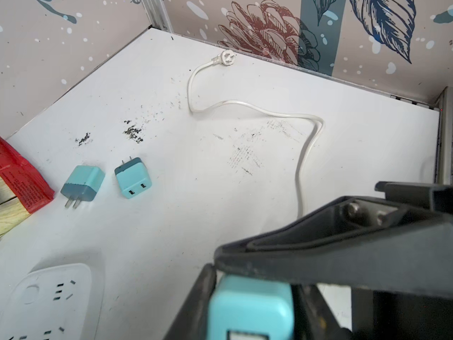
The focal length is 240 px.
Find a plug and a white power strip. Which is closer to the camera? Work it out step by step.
Plug: pixel (82, 185), depth ~ 35.8 cm
White power strip: pixel (47, 323), depth ~ 25.9 cm
Comparison: 25.9 < 35.8
Answer: white power strip
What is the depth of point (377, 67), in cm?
50.3
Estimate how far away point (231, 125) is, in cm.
44.3
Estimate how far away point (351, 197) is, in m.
0.119
